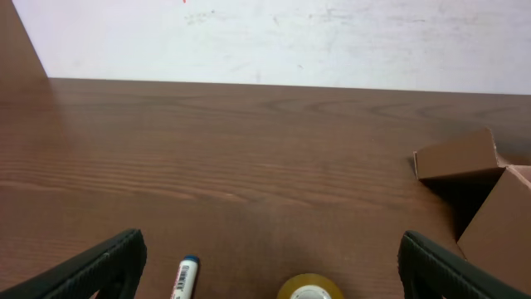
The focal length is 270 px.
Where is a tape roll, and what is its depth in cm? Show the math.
Location: (309, 286)
Endpoints: (282, 286), (336, 286)
Size in the image = 336 − 282 = 54 px
Actual size ≈ 4.3 cm
Depth = focal length × actual size / size in the image = 270 × 4.3 / 54 = 21.5 cm
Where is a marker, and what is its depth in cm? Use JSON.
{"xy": [185, 266], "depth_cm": 23.0}
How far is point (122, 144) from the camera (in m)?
0.409
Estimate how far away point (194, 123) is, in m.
0.459
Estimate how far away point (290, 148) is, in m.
0.400
